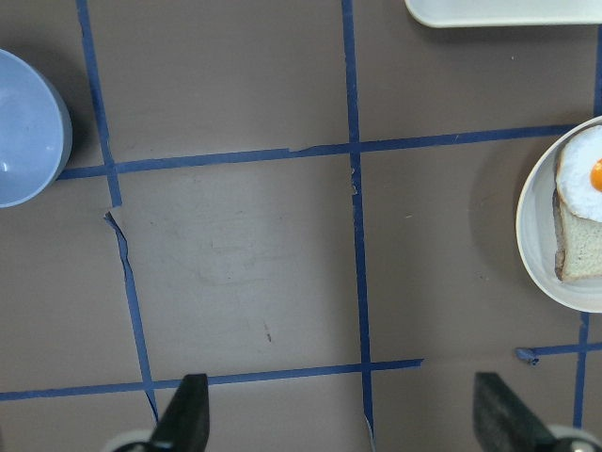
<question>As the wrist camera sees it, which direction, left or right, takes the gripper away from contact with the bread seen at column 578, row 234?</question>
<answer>left</answer>
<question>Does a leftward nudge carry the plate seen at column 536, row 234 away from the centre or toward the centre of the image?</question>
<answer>toward the centre</answer>
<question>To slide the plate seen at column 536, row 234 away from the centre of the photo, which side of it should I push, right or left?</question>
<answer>left</answer>
